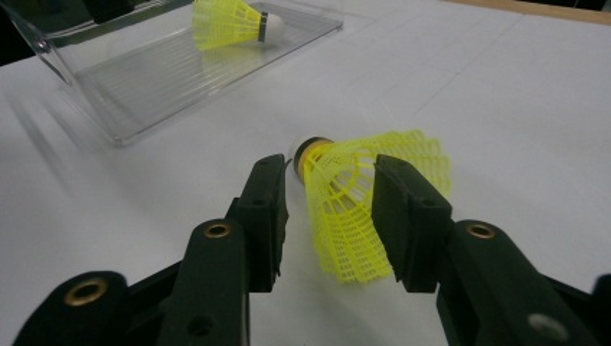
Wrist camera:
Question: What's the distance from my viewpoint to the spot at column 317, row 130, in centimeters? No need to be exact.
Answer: 21 cm from the camera.

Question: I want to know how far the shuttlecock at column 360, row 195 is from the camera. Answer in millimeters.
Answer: It's about 163 mm away.

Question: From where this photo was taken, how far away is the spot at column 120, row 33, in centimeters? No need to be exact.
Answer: It's about 37 cm away.

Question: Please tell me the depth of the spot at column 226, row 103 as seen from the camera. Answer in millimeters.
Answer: That's 244 mm.

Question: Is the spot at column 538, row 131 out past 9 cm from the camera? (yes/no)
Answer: yes

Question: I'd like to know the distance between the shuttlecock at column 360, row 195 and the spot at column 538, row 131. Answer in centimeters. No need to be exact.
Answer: I get 12 cm.

